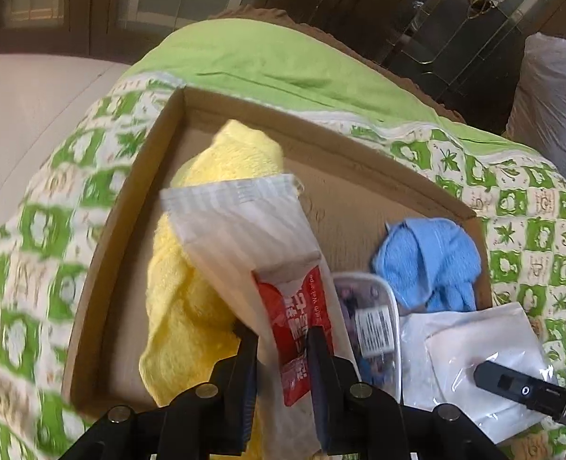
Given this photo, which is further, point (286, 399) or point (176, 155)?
point (176, 155)

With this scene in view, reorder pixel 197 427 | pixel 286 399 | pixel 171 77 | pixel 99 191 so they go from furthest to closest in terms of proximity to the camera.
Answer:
1. pixel 171 77
2. pixel 99 191
3. pixel 286 399
4. pixel 197 427

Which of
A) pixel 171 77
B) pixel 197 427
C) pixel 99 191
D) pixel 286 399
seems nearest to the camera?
pixel 197 427

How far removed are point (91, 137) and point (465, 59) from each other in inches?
44.09

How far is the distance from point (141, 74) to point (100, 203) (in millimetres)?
178

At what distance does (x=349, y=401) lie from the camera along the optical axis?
0.226 ft

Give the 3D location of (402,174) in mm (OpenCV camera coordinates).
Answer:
(113, -55, 259)

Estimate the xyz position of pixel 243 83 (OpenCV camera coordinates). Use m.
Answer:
(-0.042, -0.162, 0.290)

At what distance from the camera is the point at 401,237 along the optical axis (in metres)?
0.23

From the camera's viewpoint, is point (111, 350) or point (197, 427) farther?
point (111, 350)

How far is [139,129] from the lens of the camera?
21.8 centimetres

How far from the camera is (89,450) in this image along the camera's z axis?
4.3 centimetres

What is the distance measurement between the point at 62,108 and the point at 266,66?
0.97 m

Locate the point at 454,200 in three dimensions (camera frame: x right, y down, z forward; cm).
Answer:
(18.3, -3.5, 27.4)

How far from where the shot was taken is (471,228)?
0.28 m

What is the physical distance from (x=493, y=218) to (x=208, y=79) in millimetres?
370

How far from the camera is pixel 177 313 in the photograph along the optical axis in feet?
0.38

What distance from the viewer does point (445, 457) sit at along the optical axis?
4.6 centimetres

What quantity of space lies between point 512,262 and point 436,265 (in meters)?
0.16

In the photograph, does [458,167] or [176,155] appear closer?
[176,155]

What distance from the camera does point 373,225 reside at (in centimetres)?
25.8

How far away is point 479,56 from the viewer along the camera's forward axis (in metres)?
0.72

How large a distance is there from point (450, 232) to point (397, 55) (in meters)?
0.92
